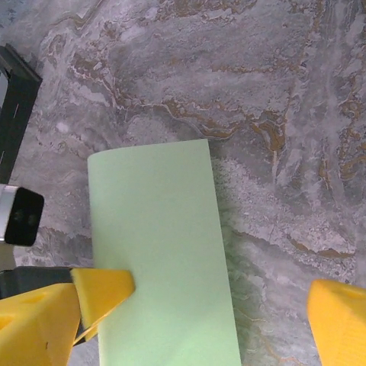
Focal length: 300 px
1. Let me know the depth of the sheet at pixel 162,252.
The photo places the sheet at pixel 162,252 at a depth of 20.1 cm.
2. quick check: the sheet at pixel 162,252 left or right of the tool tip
To bring the tool in line with the sheet at pixel 162,252, nudge it left.
